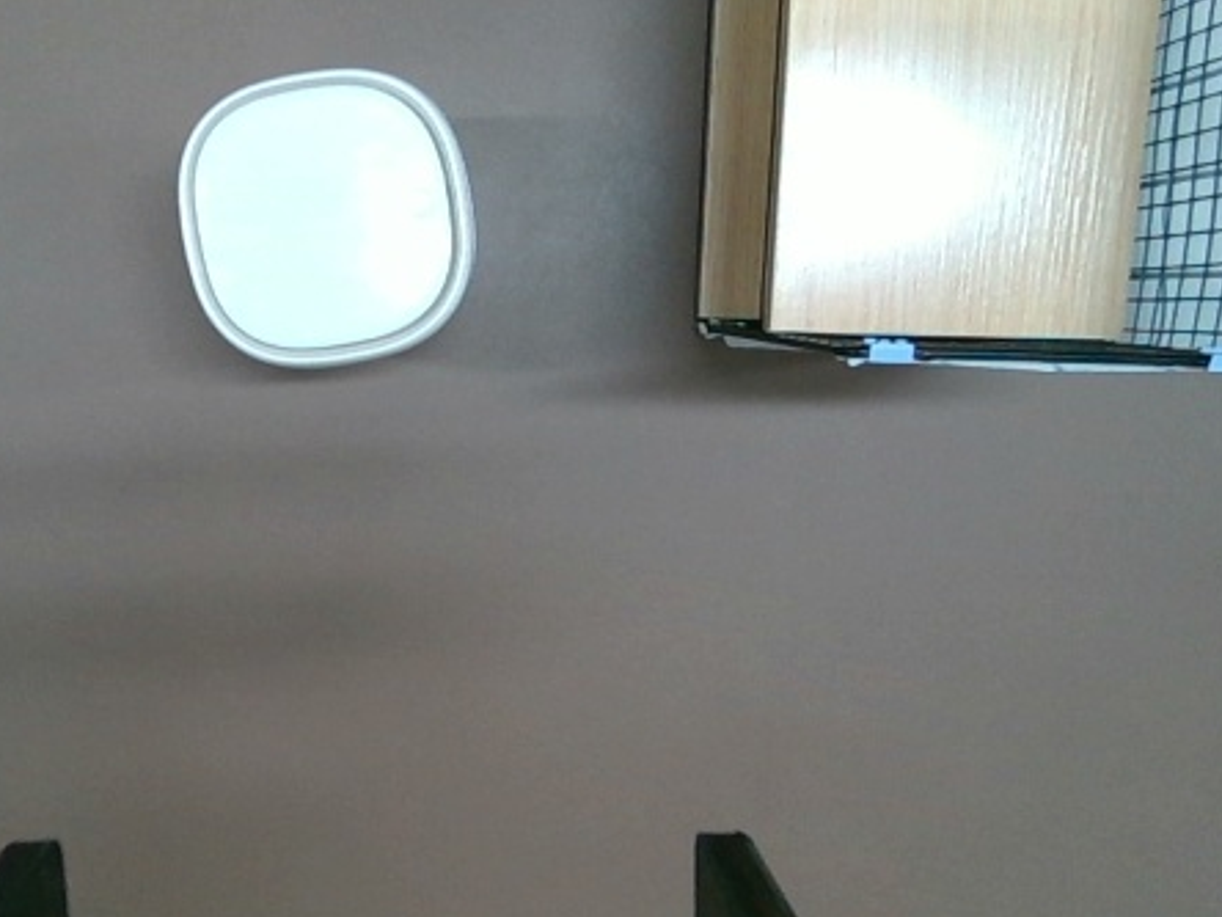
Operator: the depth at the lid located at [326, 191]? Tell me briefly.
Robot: Looks like 482 millimeters.
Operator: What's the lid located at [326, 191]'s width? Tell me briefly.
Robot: 133 millimeters
